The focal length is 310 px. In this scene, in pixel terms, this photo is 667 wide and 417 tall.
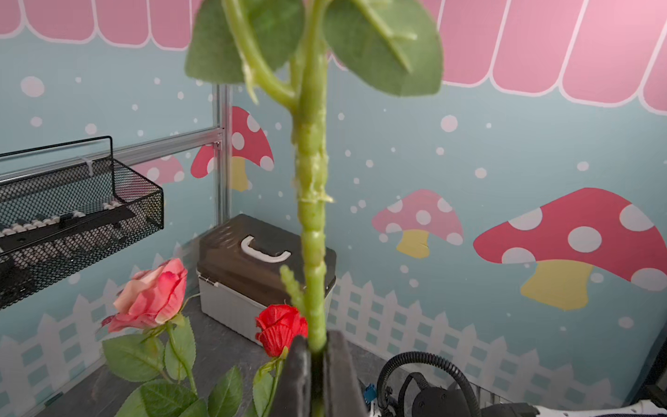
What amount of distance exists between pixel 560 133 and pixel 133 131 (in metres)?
0.829

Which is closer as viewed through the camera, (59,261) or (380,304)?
(59,261)

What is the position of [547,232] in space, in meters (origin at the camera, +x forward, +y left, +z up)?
(0.613, -0.397, -0.039)

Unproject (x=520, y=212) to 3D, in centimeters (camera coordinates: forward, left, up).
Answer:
(62.0, -35.3, -0.4)

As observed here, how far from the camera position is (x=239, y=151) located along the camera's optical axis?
87.8 centimetres

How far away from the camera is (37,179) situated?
1.606 feet

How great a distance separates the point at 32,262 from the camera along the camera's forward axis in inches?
16.42

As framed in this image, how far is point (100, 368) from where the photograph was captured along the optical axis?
0.692m

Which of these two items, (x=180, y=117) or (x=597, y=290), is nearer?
(x=597, y=290)

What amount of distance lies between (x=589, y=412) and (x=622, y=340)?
0.938 feet

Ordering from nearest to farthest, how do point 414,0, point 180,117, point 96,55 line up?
1. point 414,0
2. point 96,55
3. point 180,117

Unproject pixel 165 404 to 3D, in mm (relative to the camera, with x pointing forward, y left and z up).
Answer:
(312, 163, -175)

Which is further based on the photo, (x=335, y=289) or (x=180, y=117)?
(x=335, y=289)

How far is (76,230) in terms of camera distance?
46.6 centimetres

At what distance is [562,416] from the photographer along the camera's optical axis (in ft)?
1.390

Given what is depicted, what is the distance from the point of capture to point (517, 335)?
2.318 ft

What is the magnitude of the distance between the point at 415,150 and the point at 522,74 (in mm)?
220

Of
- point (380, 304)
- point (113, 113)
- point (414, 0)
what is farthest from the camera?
point (380, 304)

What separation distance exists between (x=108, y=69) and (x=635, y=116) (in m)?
0.919

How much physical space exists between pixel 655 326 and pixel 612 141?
1.046ft

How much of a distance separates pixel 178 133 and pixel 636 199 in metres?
0.923

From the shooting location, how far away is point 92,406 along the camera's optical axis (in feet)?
2.050

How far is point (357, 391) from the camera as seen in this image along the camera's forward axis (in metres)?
0.076
